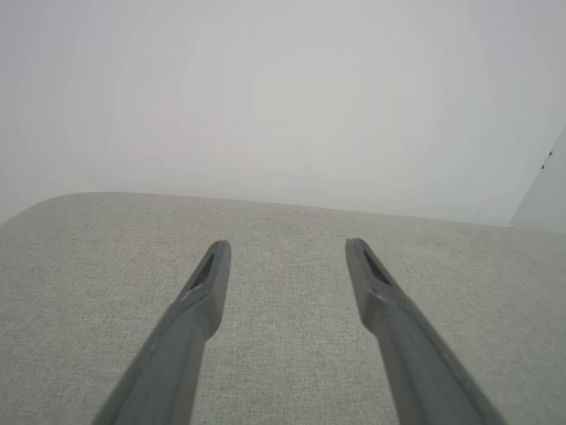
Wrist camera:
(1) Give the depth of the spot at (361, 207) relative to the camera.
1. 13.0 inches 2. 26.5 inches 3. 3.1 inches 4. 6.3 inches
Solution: 2.
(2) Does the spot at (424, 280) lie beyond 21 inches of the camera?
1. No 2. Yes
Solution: 1.
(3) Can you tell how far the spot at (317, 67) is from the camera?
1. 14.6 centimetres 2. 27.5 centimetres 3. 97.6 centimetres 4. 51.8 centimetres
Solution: 4.
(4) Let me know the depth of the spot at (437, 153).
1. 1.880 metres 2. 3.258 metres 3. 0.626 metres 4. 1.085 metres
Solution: 3.
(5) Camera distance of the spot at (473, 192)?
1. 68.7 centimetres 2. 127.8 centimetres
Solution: 1.
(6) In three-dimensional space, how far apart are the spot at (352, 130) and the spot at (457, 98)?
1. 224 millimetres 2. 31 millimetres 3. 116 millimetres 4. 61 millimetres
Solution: 1.
